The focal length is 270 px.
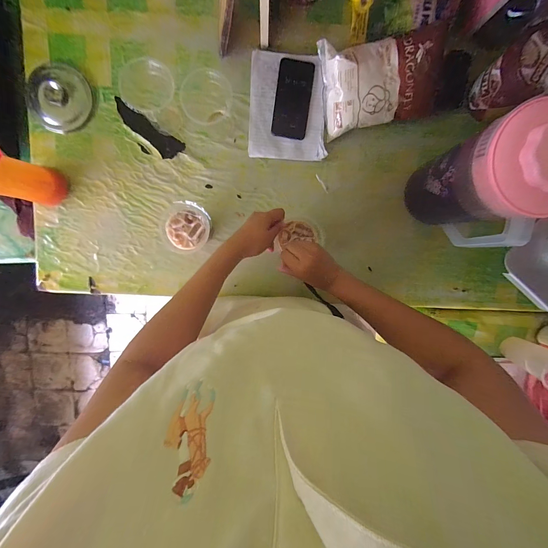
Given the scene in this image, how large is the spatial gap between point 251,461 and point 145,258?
537 millimetres

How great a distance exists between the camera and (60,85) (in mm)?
546

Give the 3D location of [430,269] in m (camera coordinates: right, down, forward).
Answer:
(0.364, -0.009, 0.623)

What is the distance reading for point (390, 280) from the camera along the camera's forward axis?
634mm

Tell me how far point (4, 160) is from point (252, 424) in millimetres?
571

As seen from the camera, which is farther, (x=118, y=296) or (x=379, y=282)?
(x=118, y=296)

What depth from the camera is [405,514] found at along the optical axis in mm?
146

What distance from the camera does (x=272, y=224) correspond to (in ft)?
1.505

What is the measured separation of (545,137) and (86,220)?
0.806m

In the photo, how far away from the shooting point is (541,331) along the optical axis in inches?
26.33

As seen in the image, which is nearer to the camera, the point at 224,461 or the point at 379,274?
the point at 224,461

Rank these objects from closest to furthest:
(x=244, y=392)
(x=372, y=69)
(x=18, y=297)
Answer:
(x=244, y=392)
(x=372, y=69)
(x=18, y=297)

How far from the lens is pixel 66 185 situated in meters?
0.590

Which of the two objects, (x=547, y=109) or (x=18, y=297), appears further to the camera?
(x=18, y=297)

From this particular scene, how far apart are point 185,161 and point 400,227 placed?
19.86 inches

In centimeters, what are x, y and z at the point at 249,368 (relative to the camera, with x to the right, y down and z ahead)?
(-2.1, 8.2, 23.3)

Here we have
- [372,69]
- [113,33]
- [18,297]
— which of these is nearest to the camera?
[372,69]

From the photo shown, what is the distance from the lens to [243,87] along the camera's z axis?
575mm

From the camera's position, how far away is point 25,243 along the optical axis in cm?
66.2

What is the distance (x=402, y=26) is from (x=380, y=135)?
0.621 feet

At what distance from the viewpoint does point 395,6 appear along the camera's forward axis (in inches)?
20.63

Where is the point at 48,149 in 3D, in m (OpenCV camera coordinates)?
(-0.488, -0.271, 0.581)

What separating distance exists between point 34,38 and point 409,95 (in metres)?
0.768
